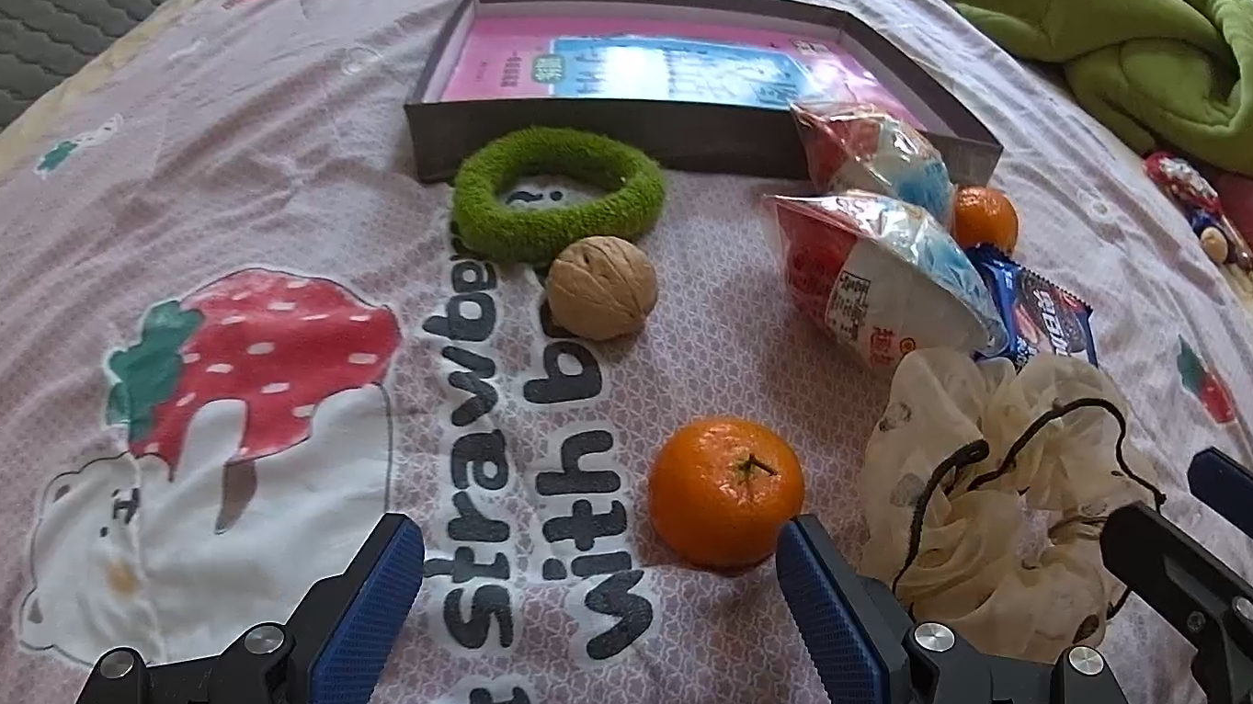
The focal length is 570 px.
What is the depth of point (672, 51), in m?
0.328
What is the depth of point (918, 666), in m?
0.066
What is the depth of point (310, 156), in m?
0.239
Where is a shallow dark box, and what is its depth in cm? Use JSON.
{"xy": [614, 122], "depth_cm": 22.0}
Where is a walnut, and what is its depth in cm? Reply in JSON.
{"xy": [603, 289], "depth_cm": 15.7}
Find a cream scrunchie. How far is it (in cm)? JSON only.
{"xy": [999, 494], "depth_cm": 10.5}
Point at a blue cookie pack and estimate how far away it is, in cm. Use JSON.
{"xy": [1046, 315], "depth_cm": 16.5}
